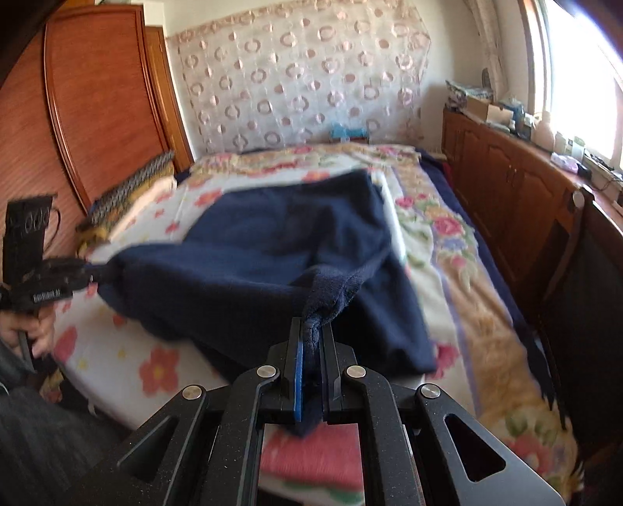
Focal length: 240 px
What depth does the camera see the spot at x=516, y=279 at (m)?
about 0.976 m
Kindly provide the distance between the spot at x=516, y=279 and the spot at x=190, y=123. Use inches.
about 114.9 in
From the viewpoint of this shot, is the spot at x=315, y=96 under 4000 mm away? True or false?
true
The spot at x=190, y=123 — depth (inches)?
about 75.2 in
